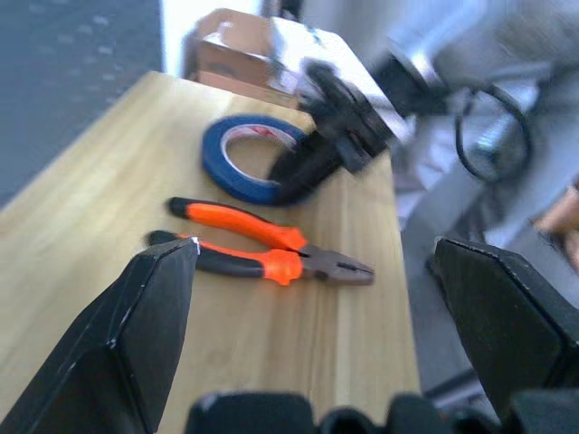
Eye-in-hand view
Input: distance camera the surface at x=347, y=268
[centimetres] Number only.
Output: 25.2
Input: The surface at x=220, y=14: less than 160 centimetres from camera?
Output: yep
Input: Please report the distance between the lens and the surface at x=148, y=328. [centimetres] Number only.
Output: 6.9
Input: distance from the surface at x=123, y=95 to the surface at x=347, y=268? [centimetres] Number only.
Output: 29.8
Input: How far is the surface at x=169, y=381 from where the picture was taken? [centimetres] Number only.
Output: 8.0
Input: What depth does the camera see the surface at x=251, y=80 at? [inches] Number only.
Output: 41.2
